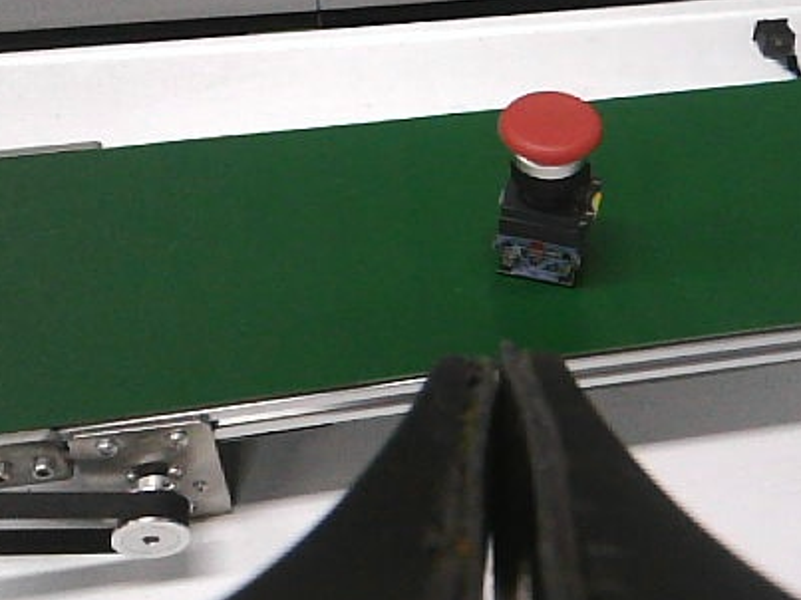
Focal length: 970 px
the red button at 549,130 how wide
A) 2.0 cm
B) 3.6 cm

B

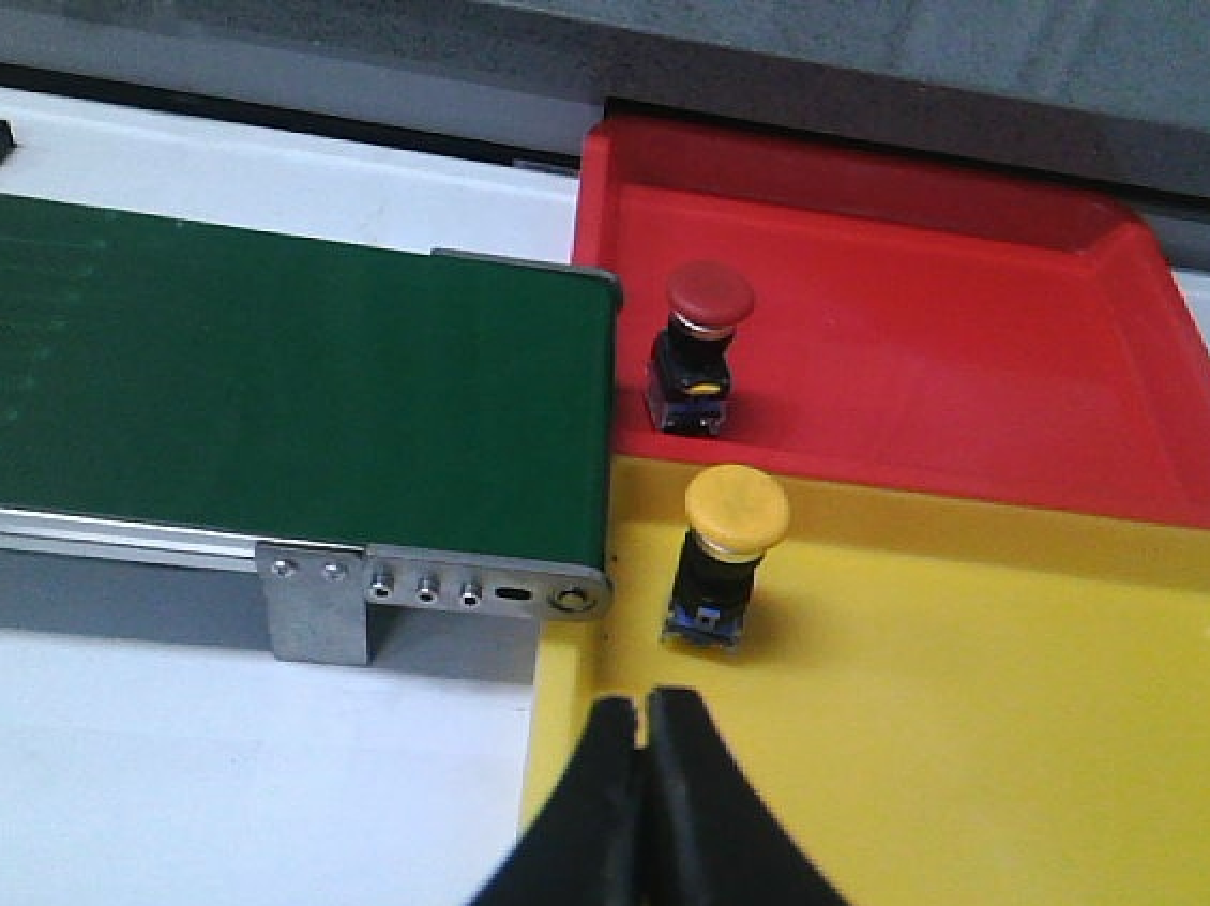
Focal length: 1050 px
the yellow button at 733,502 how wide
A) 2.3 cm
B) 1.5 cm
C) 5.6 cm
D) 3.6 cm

D

